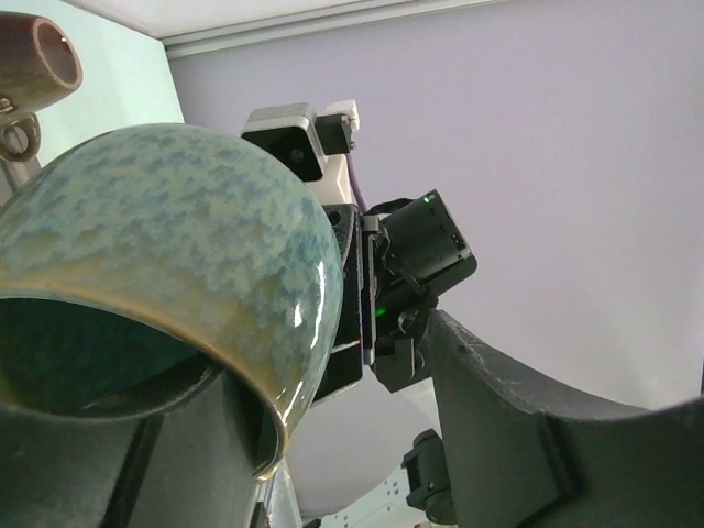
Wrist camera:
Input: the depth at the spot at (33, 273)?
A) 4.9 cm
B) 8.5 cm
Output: B
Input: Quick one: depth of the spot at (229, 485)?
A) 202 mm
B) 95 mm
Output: B
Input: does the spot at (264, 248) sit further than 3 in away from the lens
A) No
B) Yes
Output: B
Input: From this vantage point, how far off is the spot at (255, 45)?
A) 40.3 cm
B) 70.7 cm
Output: B
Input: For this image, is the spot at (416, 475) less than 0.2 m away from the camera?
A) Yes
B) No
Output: B
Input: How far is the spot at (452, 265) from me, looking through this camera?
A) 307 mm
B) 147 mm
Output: A
